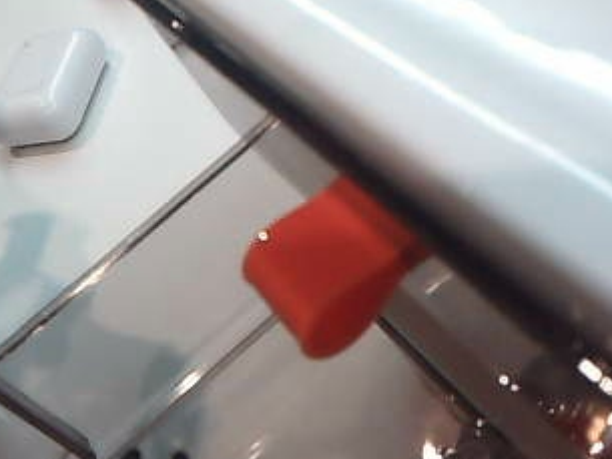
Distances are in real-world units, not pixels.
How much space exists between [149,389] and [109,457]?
0.87 inches

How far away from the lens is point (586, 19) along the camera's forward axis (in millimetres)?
81

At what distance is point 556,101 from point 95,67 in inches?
12.44

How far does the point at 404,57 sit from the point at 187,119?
26.2cm

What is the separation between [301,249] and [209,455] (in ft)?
0.52

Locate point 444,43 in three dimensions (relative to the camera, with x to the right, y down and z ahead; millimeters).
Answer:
(13, -17, 85)

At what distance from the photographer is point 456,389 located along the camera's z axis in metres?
0.24

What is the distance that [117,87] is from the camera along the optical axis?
0.37 metres

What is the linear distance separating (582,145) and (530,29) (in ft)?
0.05

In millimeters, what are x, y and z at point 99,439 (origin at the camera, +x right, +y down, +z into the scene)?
(-61, 62, 275)

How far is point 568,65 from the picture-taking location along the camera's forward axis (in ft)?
0.26

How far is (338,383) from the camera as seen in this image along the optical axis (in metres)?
0.25

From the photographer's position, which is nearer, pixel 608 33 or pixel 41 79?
pixel 608 33

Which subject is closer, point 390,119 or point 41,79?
point 390,119

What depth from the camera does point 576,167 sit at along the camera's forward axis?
0.241 feet

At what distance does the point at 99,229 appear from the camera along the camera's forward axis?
326mm

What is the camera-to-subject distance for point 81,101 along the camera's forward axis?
35.9 cm

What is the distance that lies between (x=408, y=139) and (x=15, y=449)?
238mm

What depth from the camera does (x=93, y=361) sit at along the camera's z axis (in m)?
0.29

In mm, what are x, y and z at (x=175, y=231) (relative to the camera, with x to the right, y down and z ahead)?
(-44, 1, 310)
